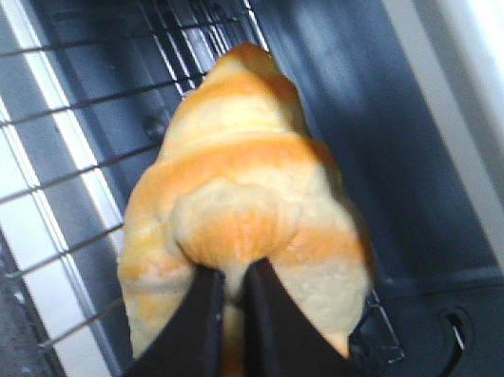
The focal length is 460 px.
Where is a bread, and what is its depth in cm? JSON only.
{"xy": [241, 189], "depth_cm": 11.5}
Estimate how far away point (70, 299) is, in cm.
18.6
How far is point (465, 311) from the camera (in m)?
0.291
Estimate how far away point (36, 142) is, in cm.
19.3
